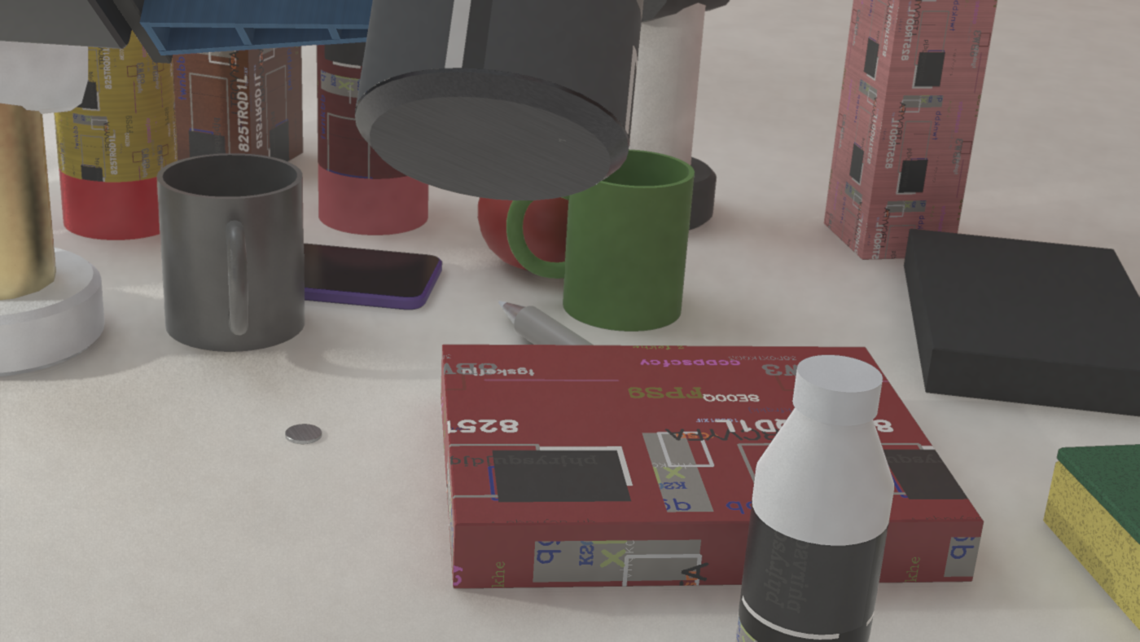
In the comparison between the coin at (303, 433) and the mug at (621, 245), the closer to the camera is the coin.
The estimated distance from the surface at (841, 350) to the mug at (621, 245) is fifteen centimetres.
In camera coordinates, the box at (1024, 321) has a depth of eighty-seven centimetres.
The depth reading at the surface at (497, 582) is sixty-four centimetres.
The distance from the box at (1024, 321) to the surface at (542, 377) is thirty centimetres.
